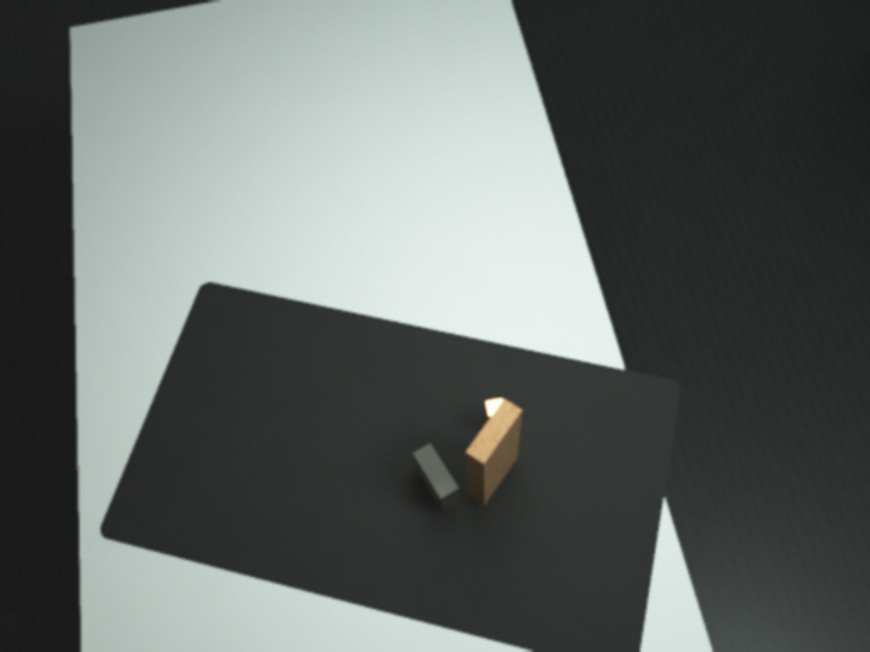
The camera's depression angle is 64°.
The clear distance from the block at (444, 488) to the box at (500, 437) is 12 millimetres.
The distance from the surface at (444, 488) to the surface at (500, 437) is 128 millimetres.
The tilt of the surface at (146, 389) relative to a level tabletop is 0°.
